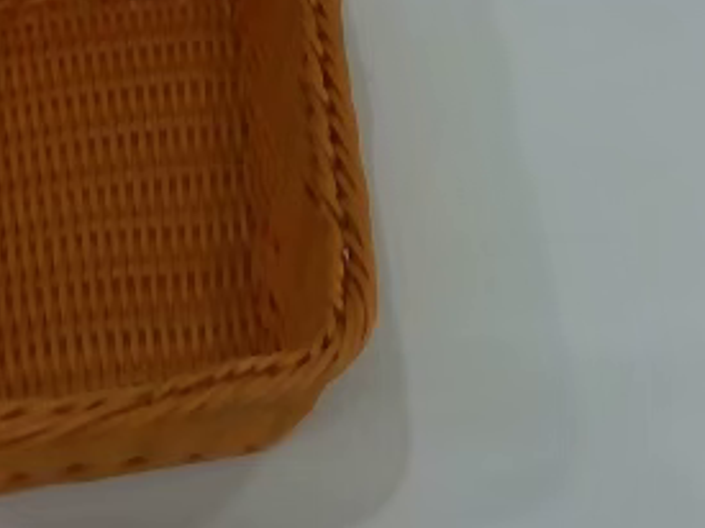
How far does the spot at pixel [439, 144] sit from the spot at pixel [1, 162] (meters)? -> 0.174
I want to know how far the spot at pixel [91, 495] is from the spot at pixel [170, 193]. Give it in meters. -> 0.131
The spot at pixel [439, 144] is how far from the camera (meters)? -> 0.621
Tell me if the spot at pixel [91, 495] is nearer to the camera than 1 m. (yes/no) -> Yes.
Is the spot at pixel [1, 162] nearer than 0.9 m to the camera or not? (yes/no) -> Yes.
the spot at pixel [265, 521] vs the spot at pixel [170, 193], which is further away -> spot at pixel [170, 193]
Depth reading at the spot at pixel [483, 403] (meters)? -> 0.549
